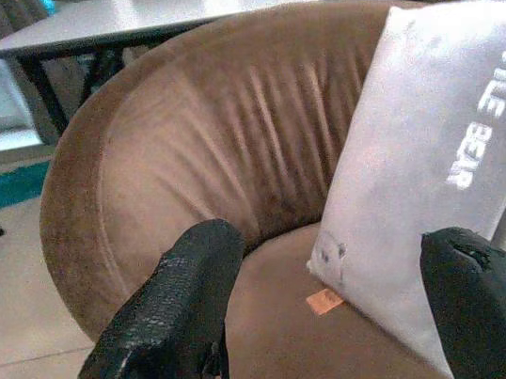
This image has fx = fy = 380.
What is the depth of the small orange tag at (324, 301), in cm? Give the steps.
Physical span ≈ 3.8 cm
Edge pixels: (318, 290), (330, 311)
Span in pixels = √((330 - 318)² + (311 - 290)²) = 24 px
Depth = focal length × physical span / span in pixels = 380 × 3.8 / 24 = 60.2 cm
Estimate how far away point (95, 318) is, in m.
0.466
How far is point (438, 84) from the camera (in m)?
0.415
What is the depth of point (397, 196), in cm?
44.2
